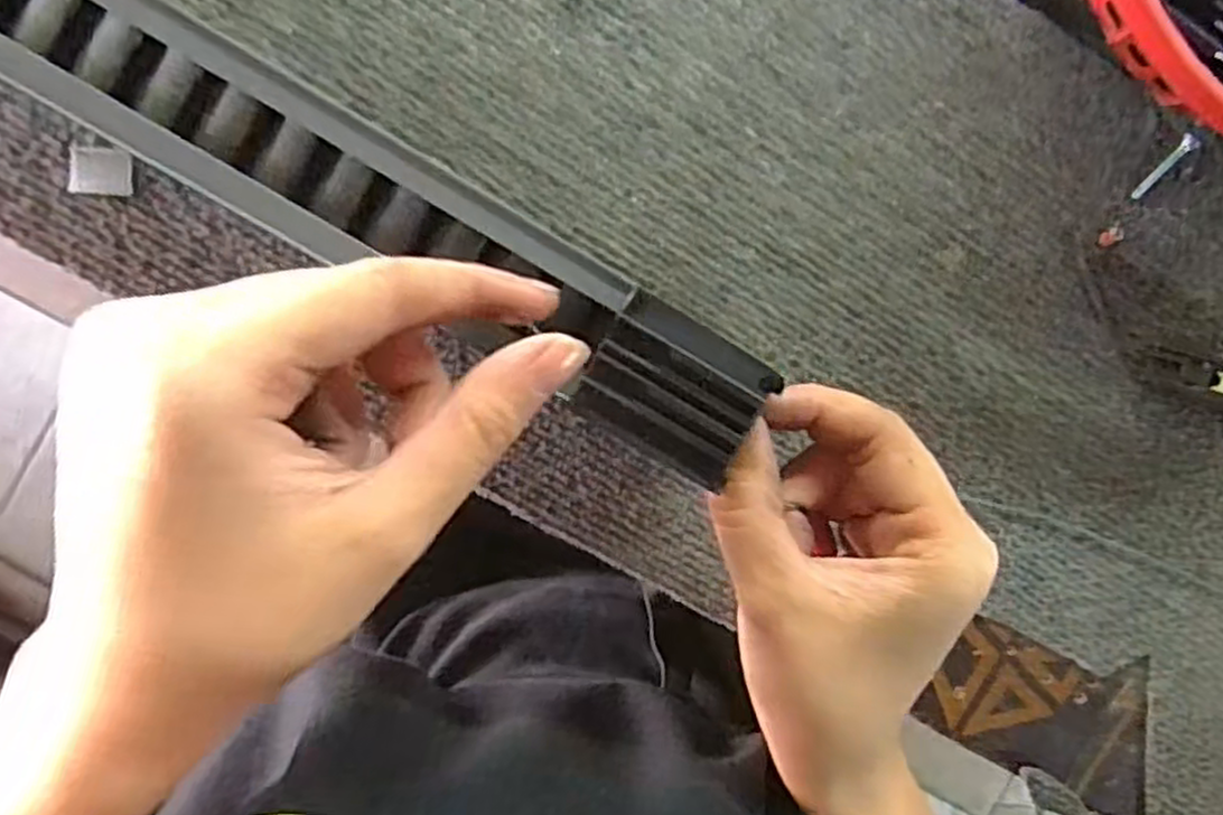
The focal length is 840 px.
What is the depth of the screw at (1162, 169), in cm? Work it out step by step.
Edges: (1199, 134), (1137, 202)
Physical size: about 3.5 cm
Size in pixels = sqrt((1199 - 1137)^2 + (202 - 134)^2) = 92 px
Distance = focal length * physical size / size in pixels = 840 * 3.5 / 92 = 32.0 cm
